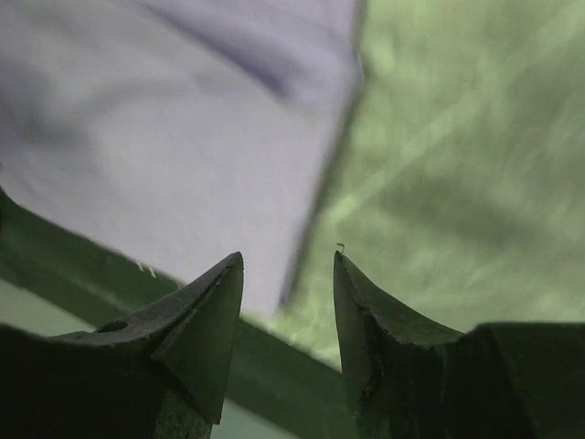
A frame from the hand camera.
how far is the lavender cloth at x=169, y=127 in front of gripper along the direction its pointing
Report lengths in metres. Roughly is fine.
0.10 m

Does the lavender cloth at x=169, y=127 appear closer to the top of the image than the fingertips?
yes

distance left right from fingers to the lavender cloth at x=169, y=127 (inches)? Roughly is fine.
3 in left

